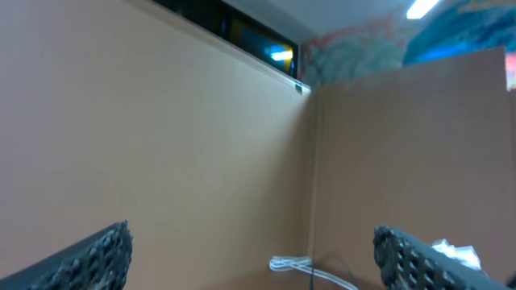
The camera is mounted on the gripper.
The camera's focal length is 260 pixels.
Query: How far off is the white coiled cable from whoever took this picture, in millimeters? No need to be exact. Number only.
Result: 921
